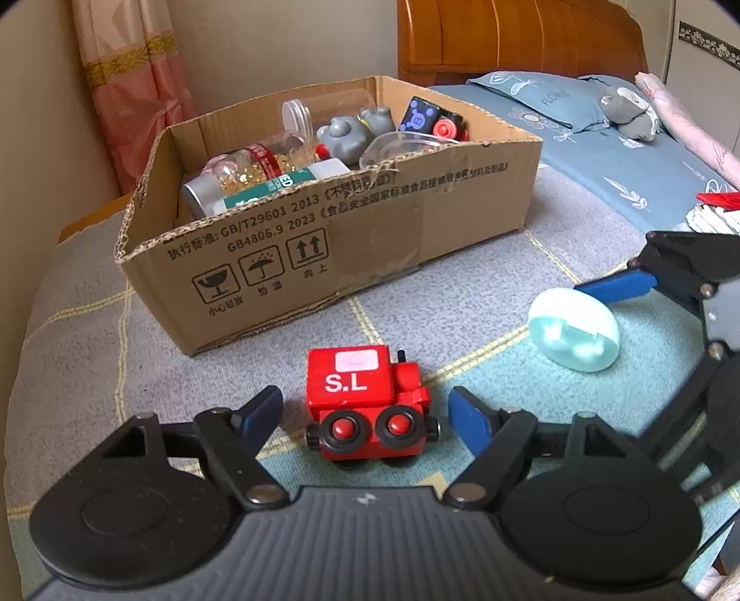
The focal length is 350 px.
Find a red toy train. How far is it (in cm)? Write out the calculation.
Location: (368, 403)
Edges: (306, 405), (430, 401)
Apparent size = sqrt((430 - 306)**2 + (405 - 401)**2) = 124 px
True size ~ 5.0 cm
Depth = focal length * true size / apparent size = 350 * 5.0 / 124 = 14.1 cm
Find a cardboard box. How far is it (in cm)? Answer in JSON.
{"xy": [240, 272], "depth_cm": 15.6}
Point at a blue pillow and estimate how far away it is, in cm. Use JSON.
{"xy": [569, 101], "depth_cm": 73.8}
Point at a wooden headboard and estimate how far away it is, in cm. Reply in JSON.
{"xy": [448, 40], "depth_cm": 83.8}
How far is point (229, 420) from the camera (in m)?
0.103
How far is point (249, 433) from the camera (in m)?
0.106
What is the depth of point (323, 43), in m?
0.874
